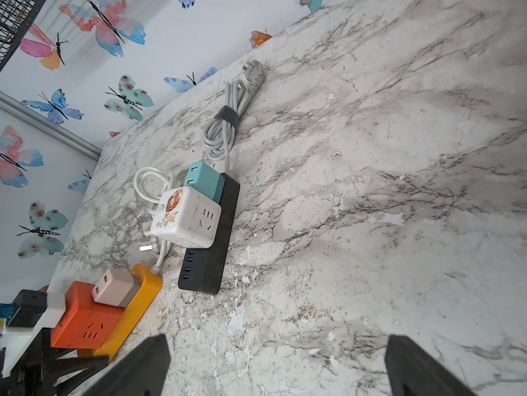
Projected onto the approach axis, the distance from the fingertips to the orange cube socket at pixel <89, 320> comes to 17cm.
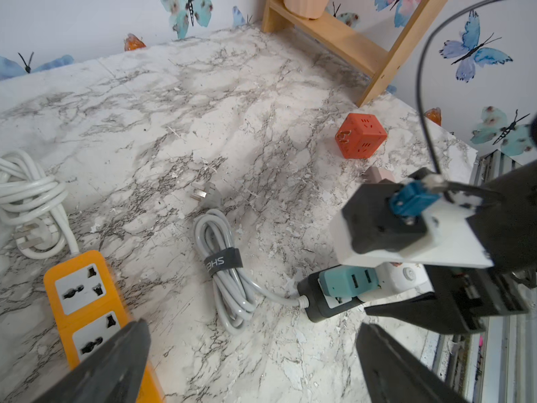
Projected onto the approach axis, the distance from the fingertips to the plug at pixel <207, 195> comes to 23cm.
